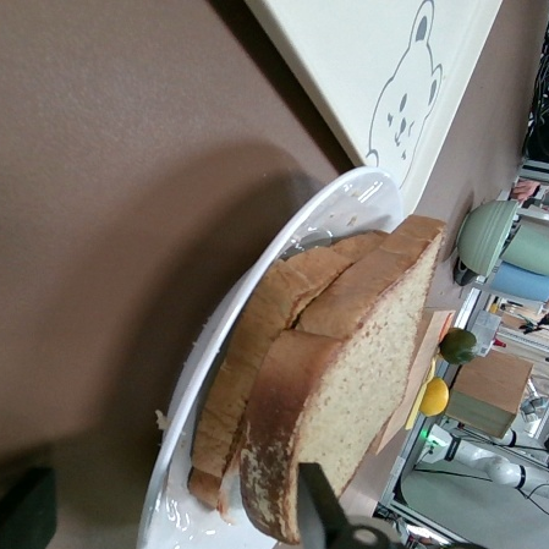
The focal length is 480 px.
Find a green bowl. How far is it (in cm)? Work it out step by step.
Position in the image: (486, 226)
Opposite edges: (469, 268), (496, 201)
Span in pixels = sqrt((496 - 469)**2 + (268 - 201)**2) = 72 px
Real span ~ 10.4 cm
Depth = focal length * real span / span in pixels = 480 * 10.4 / 72 = 69.3 cm
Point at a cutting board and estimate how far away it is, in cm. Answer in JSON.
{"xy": [385, 66], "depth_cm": 24.3}
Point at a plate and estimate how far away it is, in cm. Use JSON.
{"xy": [186, 547], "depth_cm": 21.7}
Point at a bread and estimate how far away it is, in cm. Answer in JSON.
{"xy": [333, 373], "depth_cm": 15.8}
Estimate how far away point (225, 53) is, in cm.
14.3
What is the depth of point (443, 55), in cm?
31.5
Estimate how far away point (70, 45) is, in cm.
10.1
